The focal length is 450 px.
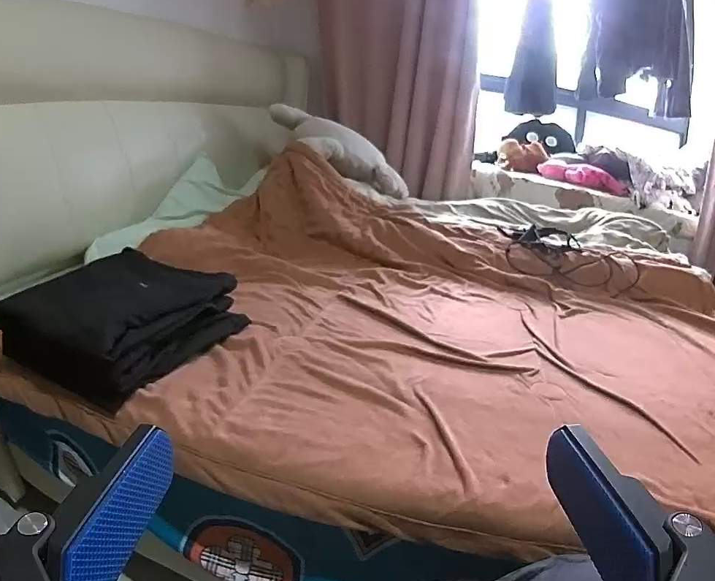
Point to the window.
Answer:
(571, 17)

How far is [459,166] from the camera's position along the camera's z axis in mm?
1930

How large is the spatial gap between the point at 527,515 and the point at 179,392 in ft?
1.41

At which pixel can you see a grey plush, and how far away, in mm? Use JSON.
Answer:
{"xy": [345, 147], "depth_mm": 1422}

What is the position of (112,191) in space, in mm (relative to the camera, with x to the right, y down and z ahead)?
(-608, -249, 988)

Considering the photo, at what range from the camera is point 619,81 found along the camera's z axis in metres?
1.86

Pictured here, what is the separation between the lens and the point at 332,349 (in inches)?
27.86

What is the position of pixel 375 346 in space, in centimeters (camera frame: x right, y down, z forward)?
(3.0, 9.2, 73.2)

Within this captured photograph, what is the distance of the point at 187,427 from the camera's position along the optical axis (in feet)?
1.53

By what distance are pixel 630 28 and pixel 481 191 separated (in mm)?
1274

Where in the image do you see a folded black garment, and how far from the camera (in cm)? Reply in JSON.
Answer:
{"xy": [119, 317], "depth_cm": 49.6}

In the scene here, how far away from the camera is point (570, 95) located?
231.5cm

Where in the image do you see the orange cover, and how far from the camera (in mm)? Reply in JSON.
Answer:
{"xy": [426, 365], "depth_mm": 687}

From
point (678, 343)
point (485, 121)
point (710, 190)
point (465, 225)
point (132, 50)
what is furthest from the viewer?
point (485, 121)

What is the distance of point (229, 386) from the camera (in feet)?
1.85

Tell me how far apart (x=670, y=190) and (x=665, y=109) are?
18.49 inches

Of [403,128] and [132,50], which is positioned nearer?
[132,50]

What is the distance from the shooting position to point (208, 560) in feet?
1.61

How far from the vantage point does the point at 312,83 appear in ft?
6.63

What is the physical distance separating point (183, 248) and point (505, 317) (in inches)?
28.18

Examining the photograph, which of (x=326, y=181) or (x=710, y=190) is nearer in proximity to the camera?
(x=326, y=181)
